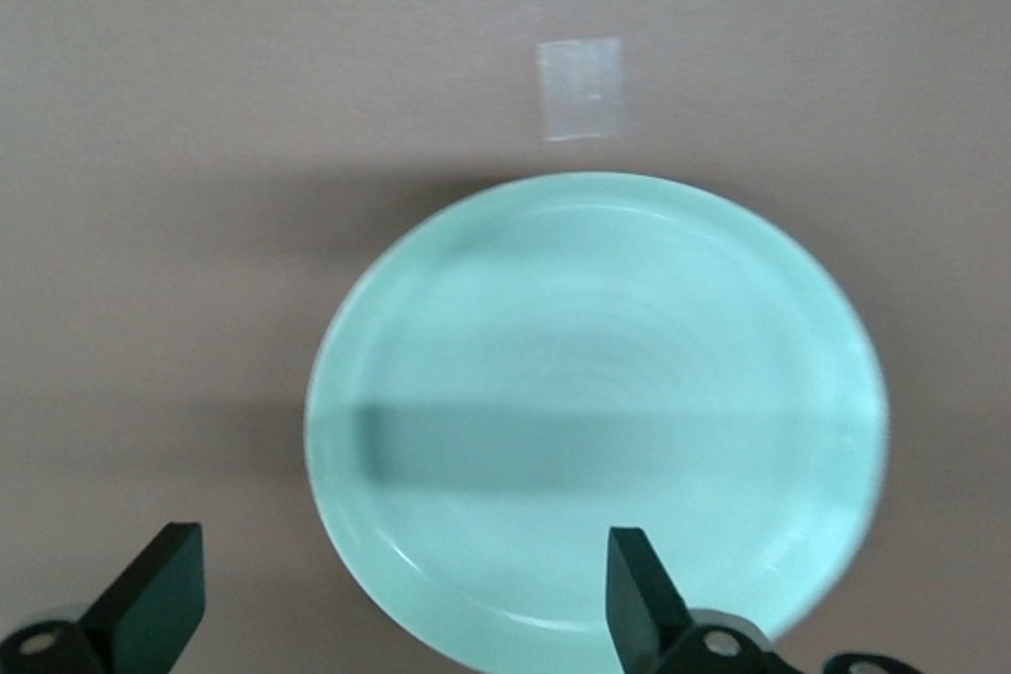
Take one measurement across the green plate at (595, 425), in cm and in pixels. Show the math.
Actual size ≈ 18.7 cm
Opposite edges: (316, 507), (874, 347)
Apparent size = √((874 - 316)² + (507 - 347)²) = 580 px
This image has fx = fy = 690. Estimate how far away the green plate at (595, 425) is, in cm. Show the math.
Distance from the camera = focal length × actual size / apparent size = 690 × 18.7 / 580 = 22.2 cm
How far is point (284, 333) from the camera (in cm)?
24.1
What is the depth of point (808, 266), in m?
0.208
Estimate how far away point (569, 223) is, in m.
0.219
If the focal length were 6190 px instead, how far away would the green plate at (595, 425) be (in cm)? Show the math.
Distance from the camera = focal length × actual size / apparent size = 6190 × 18.7 / 580 = 199.6 cm
